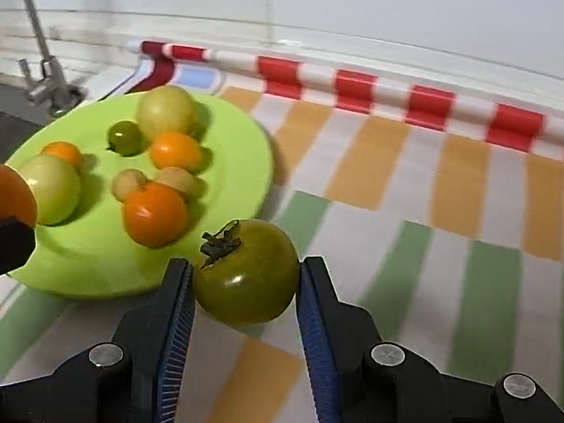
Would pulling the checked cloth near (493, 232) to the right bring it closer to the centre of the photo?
no
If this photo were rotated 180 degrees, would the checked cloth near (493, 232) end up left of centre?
yes
